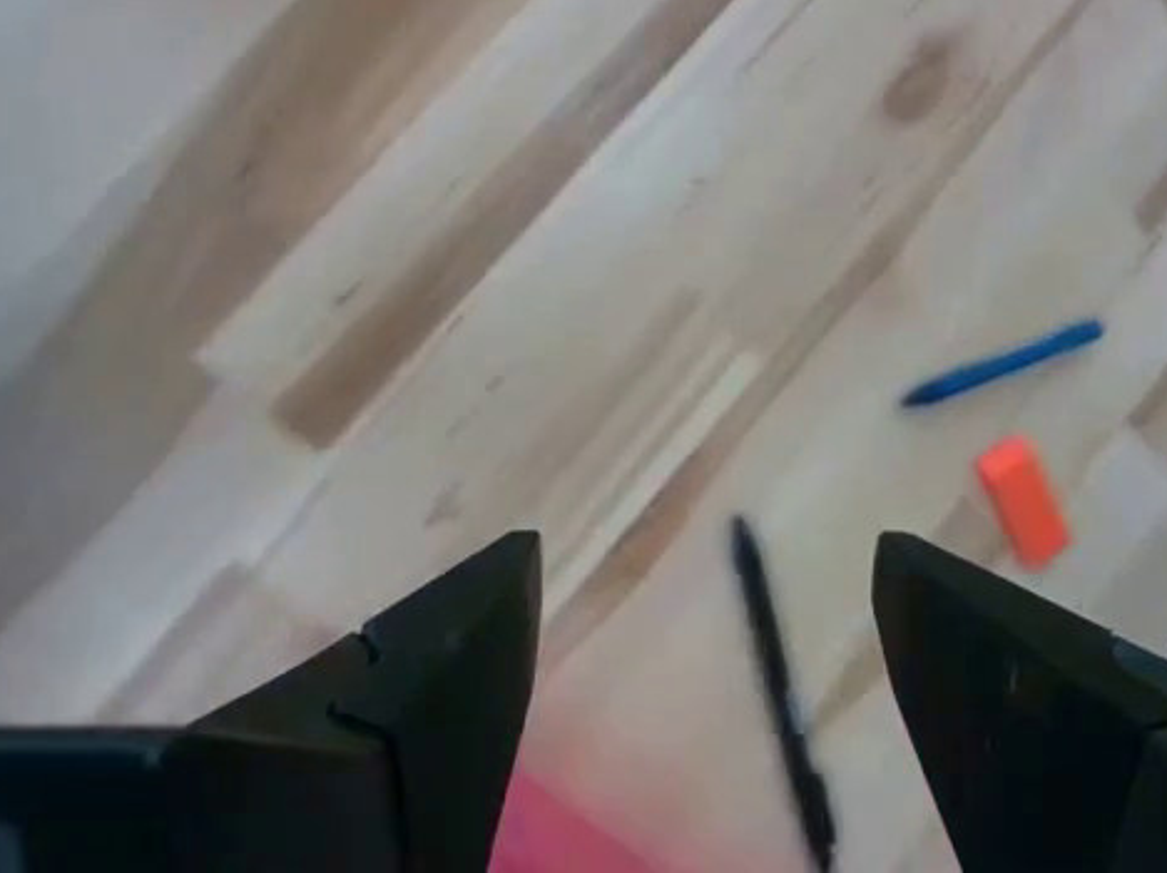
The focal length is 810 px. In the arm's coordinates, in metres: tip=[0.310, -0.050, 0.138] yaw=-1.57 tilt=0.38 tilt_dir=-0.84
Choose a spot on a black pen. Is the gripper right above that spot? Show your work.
Black pen: at (812, 807)
Where the gripper would land: (543, 448)
Gap right in the image ≈ 0.099 m
Gap up in the image ≈ -0.141 m
Image right, in the arm's axes = (cos(yaw), sin(yaw)) = (cos(-1.57), sin(-1.57)) = (0.001, -1.000)
Image up, in the arm's axes = (-sin(yaw), cos(yaw)) = (1.000, 0.001)
Move = gap right * image right + gap up * image up = 0.099 * (0.001, -1.000) + (-0.141) * (1.000, 0.001) = (-0.141, -0.099) m
New position = tip + move = (0.310, -0.050) + (-0.141, -0.099) = (0.169, -0.149) m
Length of the move = sqrt((-0.141)^2 + (-0.099)^2) = 0.172 m
Lined up (within 0.02 m)? 0.172 >= 0.02, so no
